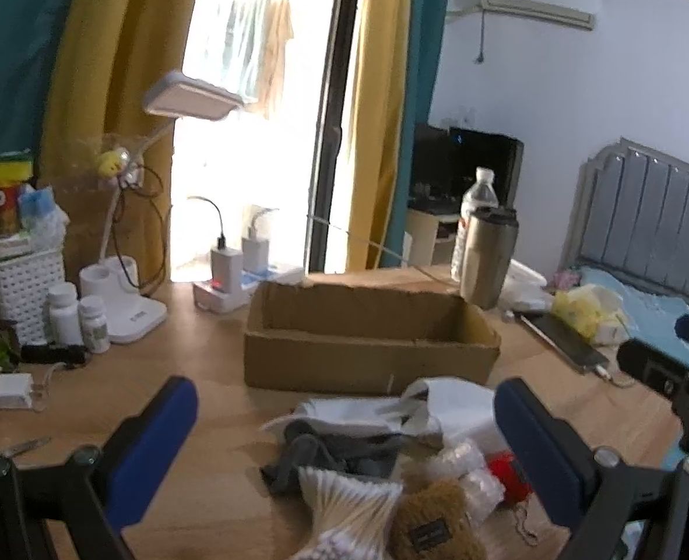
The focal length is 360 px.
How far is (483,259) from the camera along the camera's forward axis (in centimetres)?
55.1

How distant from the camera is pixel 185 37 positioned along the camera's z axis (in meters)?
0.483

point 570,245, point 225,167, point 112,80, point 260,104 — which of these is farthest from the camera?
point 570,245

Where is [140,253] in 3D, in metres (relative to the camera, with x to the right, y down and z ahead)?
(-0.313, -0.041, 0.484)

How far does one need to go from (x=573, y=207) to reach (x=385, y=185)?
1.476 m

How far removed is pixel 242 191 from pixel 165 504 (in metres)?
1.812

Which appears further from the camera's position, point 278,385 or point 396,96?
point 396,96

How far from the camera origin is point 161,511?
190 mm

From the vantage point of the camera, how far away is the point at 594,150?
173.6cm

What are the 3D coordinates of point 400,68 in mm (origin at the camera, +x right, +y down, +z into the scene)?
(197, -744, 1090)

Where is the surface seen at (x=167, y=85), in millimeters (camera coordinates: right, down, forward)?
(-145, -159, 236)

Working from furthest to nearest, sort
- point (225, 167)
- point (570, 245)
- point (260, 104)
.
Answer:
point (570, 245)
point (225, 167)
point (260, 104)

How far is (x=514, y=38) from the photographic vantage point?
69.83 inches

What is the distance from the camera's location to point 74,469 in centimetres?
5.6

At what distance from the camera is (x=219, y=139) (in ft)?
5.514

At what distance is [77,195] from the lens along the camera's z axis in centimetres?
36.6

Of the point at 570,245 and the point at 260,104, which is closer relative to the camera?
the point at 260,104

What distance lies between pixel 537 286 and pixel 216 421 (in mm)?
557

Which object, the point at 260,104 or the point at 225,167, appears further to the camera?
the point at 225,167

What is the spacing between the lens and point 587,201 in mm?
1822

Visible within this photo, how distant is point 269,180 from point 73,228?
151.0 cm

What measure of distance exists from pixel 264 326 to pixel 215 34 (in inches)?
70.85

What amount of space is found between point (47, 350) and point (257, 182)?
165.0 centimetres
